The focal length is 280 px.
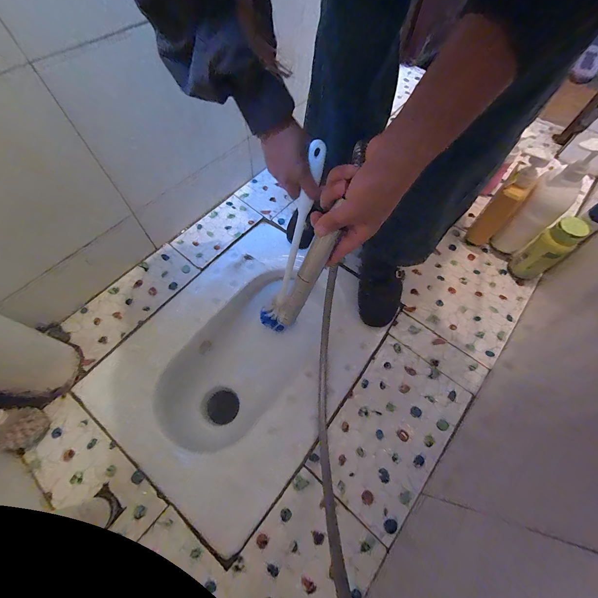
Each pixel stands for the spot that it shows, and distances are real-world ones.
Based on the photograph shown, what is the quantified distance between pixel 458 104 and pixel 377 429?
47.8 cm

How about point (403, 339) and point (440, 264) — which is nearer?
point (403, 339)

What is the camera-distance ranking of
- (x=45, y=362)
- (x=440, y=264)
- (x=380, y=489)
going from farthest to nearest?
1. (x=440, y=264)
2. (x=45, y=362)
3. (x=380, y=489)

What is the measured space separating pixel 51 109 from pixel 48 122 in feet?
0.05

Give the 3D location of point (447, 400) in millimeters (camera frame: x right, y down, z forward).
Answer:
(283, 193, 526)

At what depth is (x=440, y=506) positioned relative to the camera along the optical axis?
411mm

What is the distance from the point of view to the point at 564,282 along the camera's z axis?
522mm

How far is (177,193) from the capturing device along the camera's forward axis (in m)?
0.61

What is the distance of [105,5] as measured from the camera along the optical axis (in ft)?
1.17

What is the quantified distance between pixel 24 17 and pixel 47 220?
257 millimetres

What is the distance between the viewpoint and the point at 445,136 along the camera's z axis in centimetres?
22.7

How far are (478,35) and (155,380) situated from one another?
637 millimetres

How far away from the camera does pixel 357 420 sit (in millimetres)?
506

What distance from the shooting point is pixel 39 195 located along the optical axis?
42.5 centimetres

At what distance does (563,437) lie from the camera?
0.29 m

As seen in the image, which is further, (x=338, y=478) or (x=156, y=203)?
(x=156, y=203)

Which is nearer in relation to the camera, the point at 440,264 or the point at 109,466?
the point at 109,466

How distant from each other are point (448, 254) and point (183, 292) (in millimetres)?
633

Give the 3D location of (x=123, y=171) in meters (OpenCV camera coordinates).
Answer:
(-0.313, -0.228, 0.492)

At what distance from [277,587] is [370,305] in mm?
483

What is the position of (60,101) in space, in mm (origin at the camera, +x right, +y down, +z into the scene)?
(-323, -268, 374)

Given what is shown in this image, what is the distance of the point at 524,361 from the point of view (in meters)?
0.46

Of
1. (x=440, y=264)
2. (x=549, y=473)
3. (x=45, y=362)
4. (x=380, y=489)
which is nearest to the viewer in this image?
(x=549, y=473)
